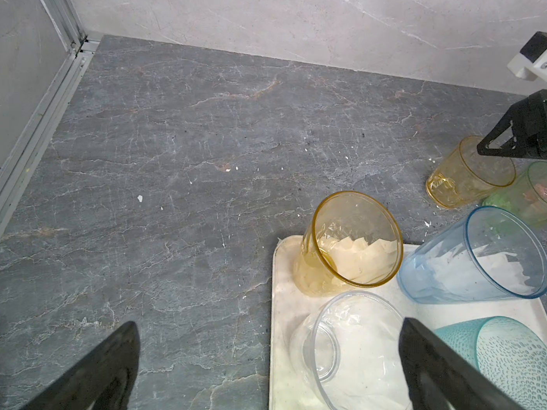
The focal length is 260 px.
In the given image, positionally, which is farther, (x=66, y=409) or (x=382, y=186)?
(x=382, y=186)

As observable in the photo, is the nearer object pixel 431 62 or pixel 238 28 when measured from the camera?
pixel 238 28

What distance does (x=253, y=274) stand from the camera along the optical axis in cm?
34.7

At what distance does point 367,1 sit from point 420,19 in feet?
0.372

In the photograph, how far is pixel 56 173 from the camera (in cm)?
36.4

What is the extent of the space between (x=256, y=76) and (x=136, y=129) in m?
0.240

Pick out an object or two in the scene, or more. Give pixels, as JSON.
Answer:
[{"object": "clear glass", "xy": [354, 363]}]

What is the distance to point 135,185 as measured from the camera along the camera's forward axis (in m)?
0.374

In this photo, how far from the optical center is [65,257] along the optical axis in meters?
0.322

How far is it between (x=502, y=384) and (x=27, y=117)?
0.706 metres

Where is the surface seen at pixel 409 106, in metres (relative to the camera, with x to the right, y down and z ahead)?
(0.279, -0.190, 0.534)

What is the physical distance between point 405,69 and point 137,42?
1.867 feet

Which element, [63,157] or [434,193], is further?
[434,193]

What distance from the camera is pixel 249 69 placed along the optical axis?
1.676 feet

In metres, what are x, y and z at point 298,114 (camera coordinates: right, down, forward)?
(0.046, -0.159, 0.480)

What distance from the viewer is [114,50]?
1.571ft

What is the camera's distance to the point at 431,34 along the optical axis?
0.515 meters

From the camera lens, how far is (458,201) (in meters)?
0.413
